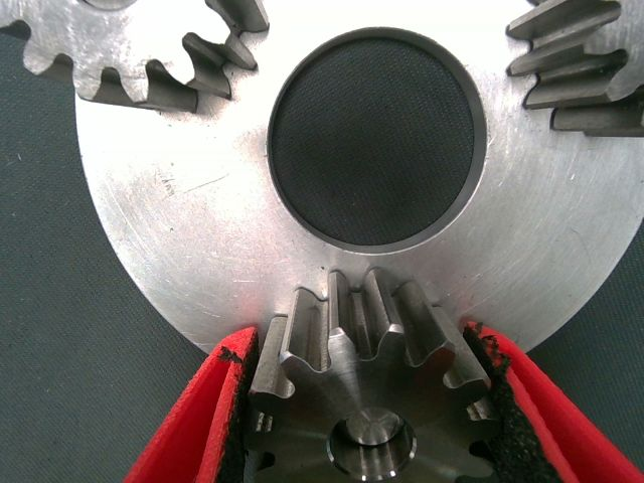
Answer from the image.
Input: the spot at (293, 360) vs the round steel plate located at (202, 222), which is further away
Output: the round steel plate located at (202, 222)
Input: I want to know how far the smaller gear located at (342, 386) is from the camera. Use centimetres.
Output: 7.1 cm
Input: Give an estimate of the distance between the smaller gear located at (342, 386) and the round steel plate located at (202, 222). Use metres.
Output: 0.050 m
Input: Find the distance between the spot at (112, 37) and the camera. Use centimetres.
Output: 5.9 cm
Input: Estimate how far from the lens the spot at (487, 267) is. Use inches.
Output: 3.8 in
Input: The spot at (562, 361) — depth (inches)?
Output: 4.4 in
